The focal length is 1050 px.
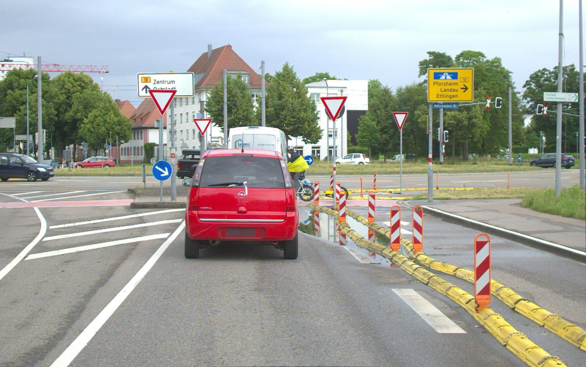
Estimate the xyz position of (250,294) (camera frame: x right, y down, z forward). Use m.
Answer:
(-0.45, 1.24, 11.43)

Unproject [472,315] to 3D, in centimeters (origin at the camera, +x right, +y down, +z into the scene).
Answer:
(172, 127, 990)

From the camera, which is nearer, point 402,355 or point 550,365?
point 550,365

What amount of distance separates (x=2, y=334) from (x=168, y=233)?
11.1 metres

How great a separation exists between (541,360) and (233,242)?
26.8 ft

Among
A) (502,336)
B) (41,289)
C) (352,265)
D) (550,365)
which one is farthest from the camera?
(352,265)

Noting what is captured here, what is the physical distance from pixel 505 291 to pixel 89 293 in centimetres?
447

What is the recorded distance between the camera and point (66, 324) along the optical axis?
9.26m

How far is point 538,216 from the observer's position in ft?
78.6

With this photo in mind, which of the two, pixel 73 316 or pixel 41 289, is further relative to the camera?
pixel 41 289

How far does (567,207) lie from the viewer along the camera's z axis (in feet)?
80.8

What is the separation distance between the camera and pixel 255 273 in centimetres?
1339

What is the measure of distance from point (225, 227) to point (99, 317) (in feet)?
17.5

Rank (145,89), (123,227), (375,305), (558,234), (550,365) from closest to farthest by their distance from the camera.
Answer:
(550,365), (375,305), (558,234), (123,227), (145,89)

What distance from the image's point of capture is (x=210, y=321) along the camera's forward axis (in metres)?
9.56

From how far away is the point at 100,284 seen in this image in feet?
40.1

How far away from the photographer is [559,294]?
1156cm

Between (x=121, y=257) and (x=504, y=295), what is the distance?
6.42 meters

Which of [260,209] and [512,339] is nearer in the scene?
[512,339]

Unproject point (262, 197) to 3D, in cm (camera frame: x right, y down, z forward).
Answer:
(-41, 25, 1487)

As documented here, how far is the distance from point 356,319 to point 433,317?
842 mm

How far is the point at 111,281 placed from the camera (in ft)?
40.5

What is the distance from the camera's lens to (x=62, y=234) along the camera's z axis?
795 inches
